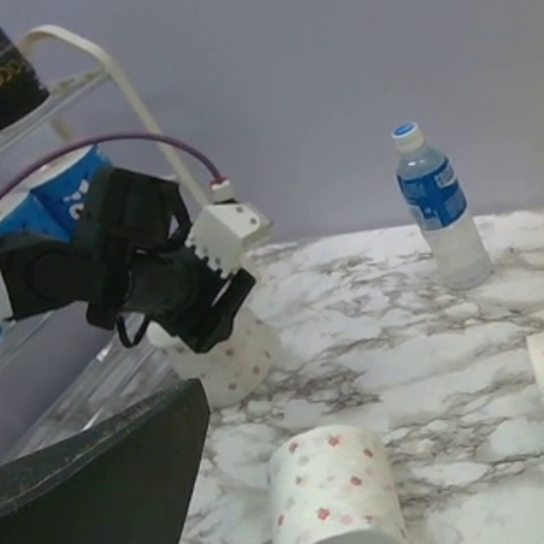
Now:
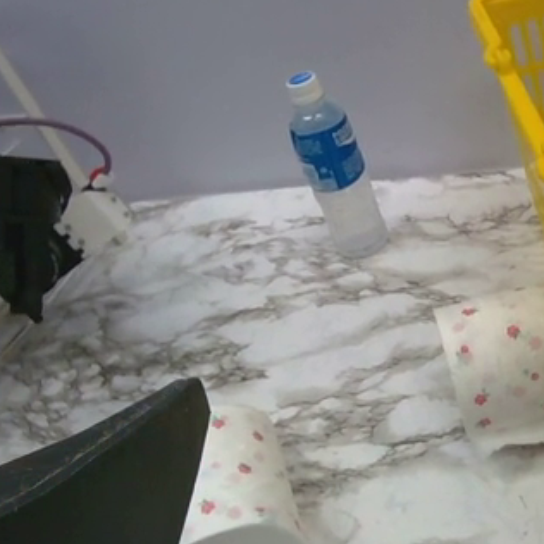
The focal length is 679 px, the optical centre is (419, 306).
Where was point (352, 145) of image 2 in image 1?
[453, 186]
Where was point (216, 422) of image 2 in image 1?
[331, 440]
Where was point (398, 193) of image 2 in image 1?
[502, 226]
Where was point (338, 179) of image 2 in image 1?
[441, 218]
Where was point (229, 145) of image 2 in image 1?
[347, 190]
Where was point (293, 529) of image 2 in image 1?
[398, 537]
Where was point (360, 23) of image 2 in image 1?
[459, 73]
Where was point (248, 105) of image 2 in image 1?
[362, 154]
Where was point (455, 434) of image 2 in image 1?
out of view
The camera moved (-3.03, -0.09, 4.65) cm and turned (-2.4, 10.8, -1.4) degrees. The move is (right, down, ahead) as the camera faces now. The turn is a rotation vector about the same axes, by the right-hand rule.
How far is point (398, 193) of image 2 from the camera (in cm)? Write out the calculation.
Same point in image 1: (502, 226)
Lens distortion: small
With the camera's turn undone = (502, 226) rotated by (2.4, -10.8, 1.4) degrees = (376, 198)
Parallax in x = 376 - 398 = -22 px
Pixels from centre = 376 - 419 = -43 px
Depth = (focal length × move right - pixels from centre × move ahead) / parallax = (679 × (-3.03) - (-43) × 4.65) / (-22) = (-2057.37 - (-199.95)) / (-22) = -1857.42 / (-22) = 84.4 cm
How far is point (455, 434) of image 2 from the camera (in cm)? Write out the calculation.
Same point in image 1: out of view, so can't triangulate
Depth ≈ 57.2 cm
